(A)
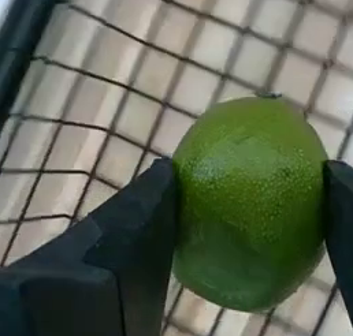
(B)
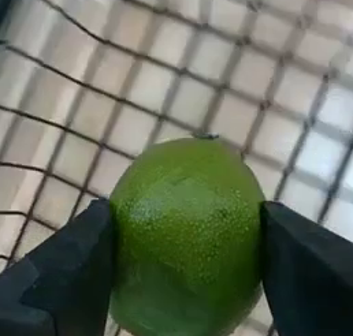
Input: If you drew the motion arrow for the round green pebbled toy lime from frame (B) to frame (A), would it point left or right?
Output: right
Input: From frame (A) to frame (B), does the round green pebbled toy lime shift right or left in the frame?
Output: left
